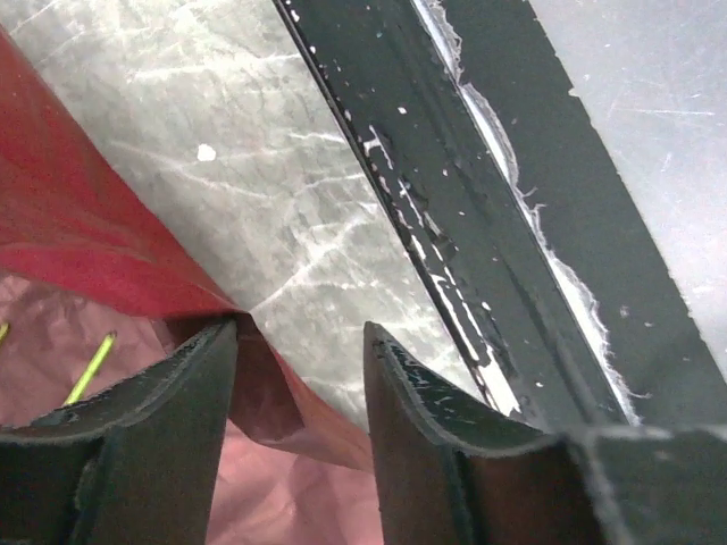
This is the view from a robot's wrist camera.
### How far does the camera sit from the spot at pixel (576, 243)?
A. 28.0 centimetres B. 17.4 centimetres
A

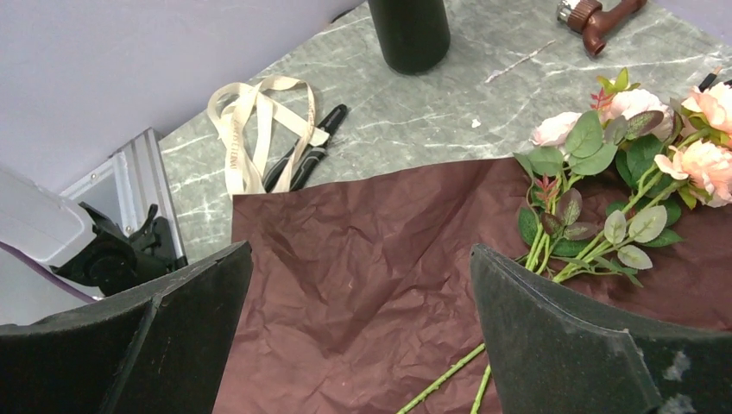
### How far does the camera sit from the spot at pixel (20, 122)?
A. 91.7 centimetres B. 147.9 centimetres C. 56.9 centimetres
C

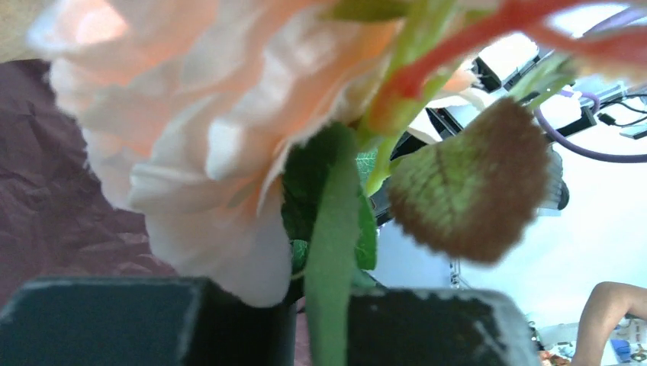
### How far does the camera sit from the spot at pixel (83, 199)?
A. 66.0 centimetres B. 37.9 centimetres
B

